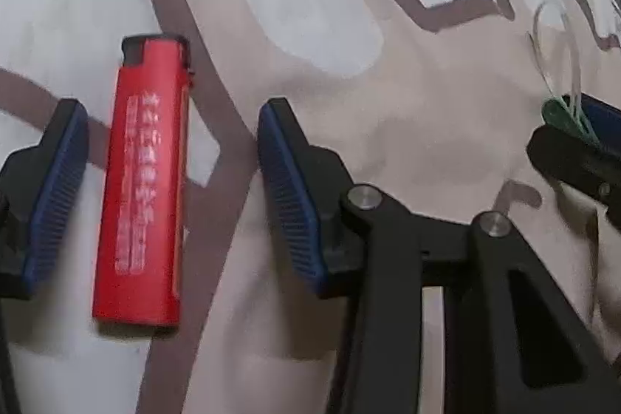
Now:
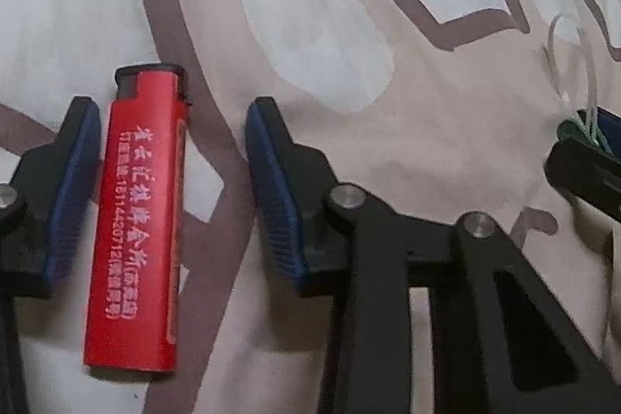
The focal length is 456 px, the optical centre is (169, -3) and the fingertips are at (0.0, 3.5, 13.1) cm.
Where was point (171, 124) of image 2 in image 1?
[176, 89]
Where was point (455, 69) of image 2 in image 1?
[440, 49]
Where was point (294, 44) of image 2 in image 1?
[287, 20]
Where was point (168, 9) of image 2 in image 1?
out of view
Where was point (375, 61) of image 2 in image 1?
[364, 37]
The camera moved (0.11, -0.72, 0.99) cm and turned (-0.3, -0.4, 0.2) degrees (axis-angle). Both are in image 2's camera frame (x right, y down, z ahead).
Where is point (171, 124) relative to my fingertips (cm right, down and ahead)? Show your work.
Match in image 1: (176, 89)
Lens distortion: small
Without the rotation = (176, 89) rotated by (0.3, 0.4, -0.2) degrees = (179, 86)
Disparity in y = 86 - 124 = -38 px
Pixels from centre = 86 - (-3) = 89 px
Depth = (focal length × move down - pixels from centre × move ahead) / disparity = (456 × (-0.72) - 89 × 0.99) / (-38) = (-328.32 - 88.11) / (-38) = -416.43 / (-38) = 11.0 cm
Right of the camera = (x - centre x) × depth / focal length = (171 - 169) × 11.0 / 456 = 0.0 cm
Down from the camera = (y - centre y) × depth / focal length = (124 - (-3)) × 11.0 / 456 = 3.1 cm
From the fingertips = (right, down, depth) - fingertips = (0.0, 3.1, 11.0) - (0.0, 3.5, 13.1) = (0.0, -0.4, -2.1) cm
Is that point where the fingertips would close? yes
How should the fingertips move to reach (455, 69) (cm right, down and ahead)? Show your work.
Match in image 1: (440, 49)
Lens distortion: too large to triangulate
Depth ≈ 13.8 cm
Right of the camera ≈ 10.2 cm
Down from the camera ≈ 2.6 cm
From the fingertips = (right, down, depth) - fingertips = (10.2, 2.6, 13.8) - (0.0, 3.5, 13.1) = (10.2, -0.9, 0.7) cm
Is that point where the fingertips would close? no
